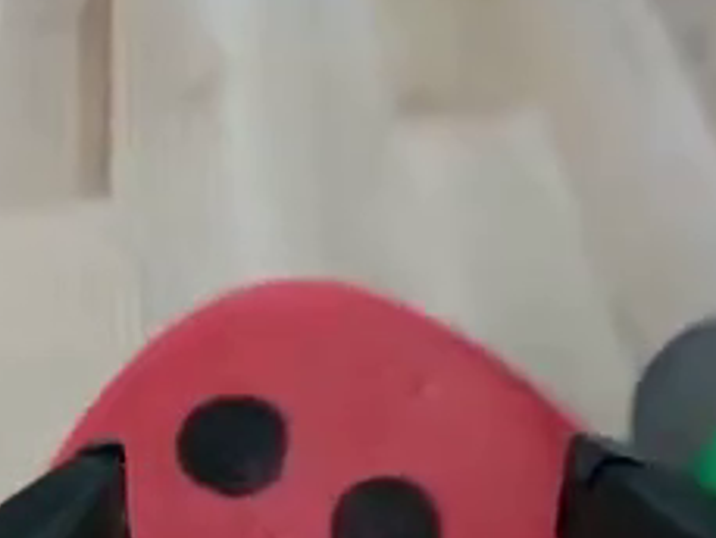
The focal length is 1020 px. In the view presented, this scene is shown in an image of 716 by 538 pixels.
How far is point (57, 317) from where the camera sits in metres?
0.274

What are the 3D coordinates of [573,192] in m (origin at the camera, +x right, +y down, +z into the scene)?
(0.059, -0.021, 0.291)

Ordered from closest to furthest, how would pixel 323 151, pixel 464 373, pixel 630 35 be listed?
pixel 464 373, pixel 323 151, pixel 630 35

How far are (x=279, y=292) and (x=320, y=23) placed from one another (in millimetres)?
191

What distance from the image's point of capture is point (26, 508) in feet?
0.274

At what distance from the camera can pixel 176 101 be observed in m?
0.325

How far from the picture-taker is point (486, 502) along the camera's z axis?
14.7 centimetres

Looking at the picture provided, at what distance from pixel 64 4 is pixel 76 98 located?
53 mm

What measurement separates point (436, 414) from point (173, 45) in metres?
0.225

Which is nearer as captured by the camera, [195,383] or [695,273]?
[195,383]

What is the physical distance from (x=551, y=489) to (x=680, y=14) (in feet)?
0.765

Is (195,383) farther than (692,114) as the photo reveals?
No

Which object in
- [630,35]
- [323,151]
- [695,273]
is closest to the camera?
[695,273]

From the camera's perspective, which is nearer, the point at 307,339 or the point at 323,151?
the point at 307,339

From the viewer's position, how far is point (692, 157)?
0.977 ft

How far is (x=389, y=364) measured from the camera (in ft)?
0.534

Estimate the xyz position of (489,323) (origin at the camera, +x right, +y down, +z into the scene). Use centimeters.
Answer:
(3.3, 1.4, 26.4)

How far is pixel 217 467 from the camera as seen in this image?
0.501 feet

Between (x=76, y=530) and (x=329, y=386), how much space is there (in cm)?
8.3

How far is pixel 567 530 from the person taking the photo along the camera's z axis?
0.107m

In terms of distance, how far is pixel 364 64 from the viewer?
13.02 inches

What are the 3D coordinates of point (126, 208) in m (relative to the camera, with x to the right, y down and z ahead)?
(-0.069, -0.018, 0.298)

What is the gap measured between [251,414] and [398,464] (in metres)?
0.024
